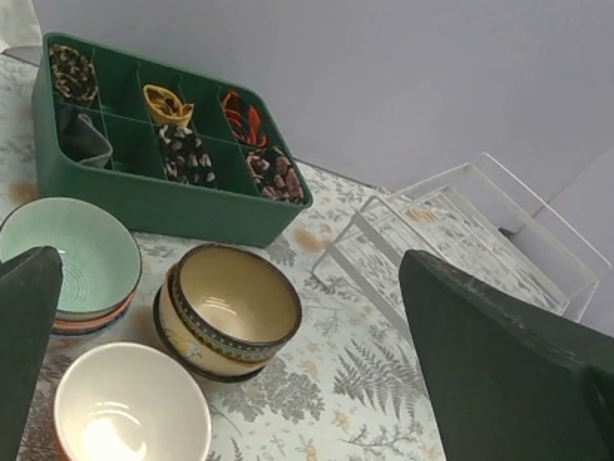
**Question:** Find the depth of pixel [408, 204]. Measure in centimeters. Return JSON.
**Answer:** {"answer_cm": 102}

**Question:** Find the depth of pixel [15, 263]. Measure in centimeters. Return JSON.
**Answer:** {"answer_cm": 12}

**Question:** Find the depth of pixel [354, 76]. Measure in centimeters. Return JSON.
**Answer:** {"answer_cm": 86}

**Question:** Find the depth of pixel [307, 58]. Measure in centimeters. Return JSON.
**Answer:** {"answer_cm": 83}

